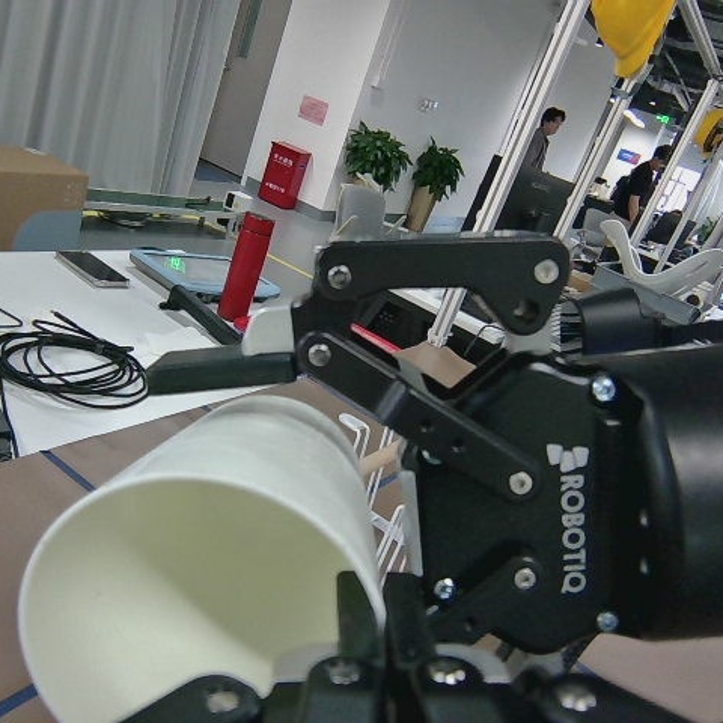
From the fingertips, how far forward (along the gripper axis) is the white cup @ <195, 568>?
Approximately 1.3 in
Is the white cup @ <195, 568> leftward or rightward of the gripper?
Left
